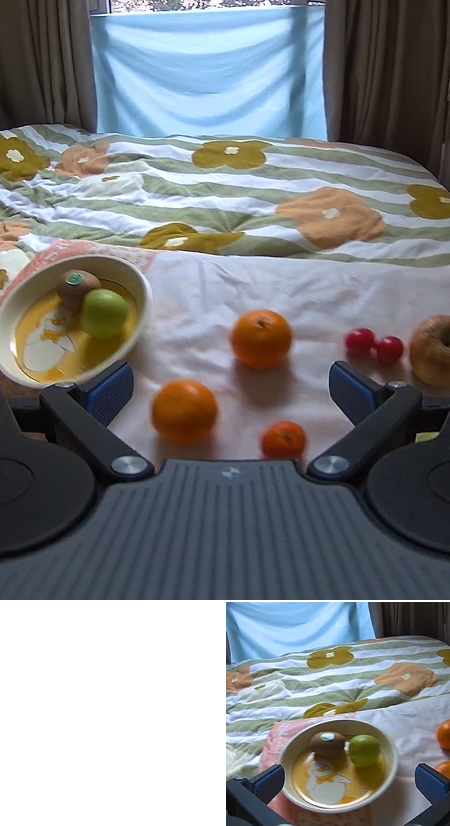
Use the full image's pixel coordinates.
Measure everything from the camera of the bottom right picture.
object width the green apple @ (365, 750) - 5.0 centimetres
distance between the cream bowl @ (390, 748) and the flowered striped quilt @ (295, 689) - 73.6 centimetres
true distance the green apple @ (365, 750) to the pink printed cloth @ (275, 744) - 19.4 centimetres
